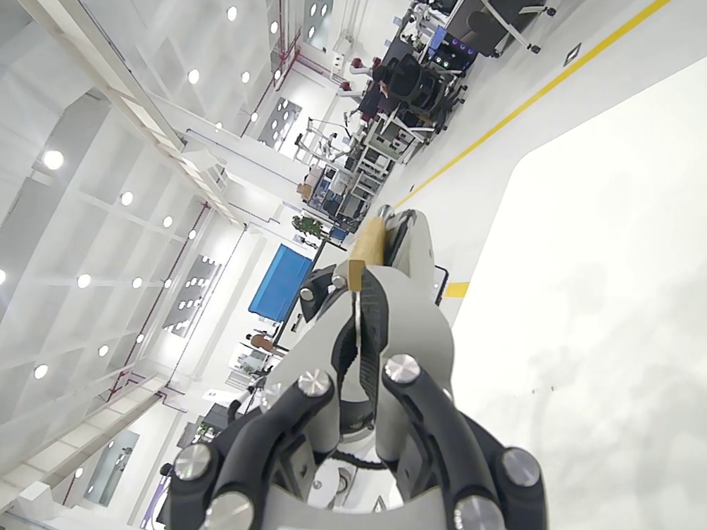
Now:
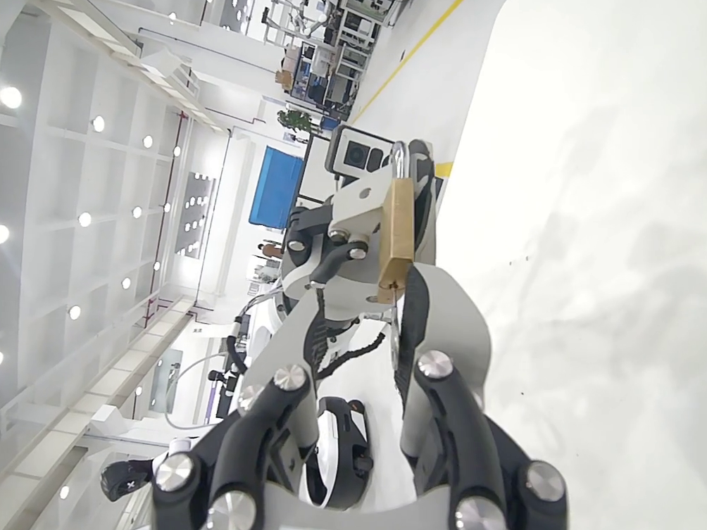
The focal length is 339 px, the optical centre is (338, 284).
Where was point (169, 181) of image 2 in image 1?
[177, 259]
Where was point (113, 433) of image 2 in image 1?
[37, 517]
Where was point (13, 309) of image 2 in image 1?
out of view
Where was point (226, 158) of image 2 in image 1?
[236, 248]
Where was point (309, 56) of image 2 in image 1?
[330, 176]
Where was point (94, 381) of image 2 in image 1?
[35, 451]
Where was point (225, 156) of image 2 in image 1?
[236, 246]
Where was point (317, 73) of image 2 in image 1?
[335, 191]
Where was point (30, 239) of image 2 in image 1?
[23, 289]
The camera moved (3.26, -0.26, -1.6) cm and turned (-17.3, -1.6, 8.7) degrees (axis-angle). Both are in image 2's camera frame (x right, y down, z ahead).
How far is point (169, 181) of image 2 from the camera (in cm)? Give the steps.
In image 1: (177, 259)
Lens distortion: small
Without the rotation = (177, 259) rotated by (17.3, 1.6, -8.7) degrees = (169, 178)
Shift in y = 178 − 181 = -3 px, too small to triangulate
Estimated depth ≈ 599.2 cm
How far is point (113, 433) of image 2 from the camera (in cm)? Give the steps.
In image 1: (37, 517)
Lens distortion: too large to triangulate
Estimated depth ≈ 436.9 cm
